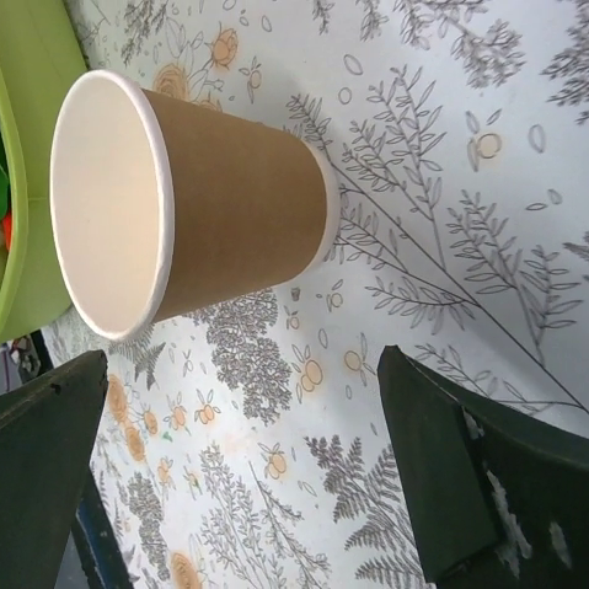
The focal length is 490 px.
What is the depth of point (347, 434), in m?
0.213
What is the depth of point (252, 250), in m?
0.165
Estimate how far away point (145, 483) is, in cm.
37.6
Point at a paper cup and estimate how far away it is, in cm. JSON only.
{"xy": [188, 207], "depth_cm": 13.7}
